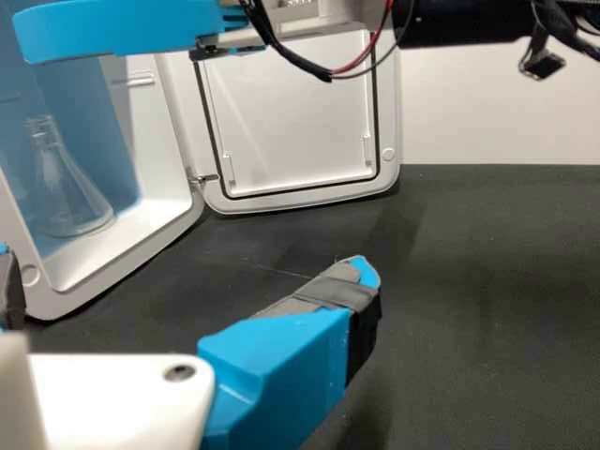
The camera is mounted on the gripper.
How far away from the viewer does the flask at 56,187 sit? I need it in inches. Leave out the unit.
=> 21.4
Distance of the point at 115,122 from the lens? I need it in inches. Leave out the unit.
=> 21.0
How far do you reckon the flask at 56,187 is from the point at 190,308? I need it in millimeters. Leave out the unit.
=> 294
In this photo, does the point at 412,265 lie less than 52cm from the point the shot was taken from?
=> Yep.
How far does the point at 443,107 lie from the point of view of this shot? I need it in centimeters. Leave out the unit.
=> 61.0
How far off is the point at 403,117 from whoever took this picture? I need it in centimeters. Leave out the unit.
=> 63.8
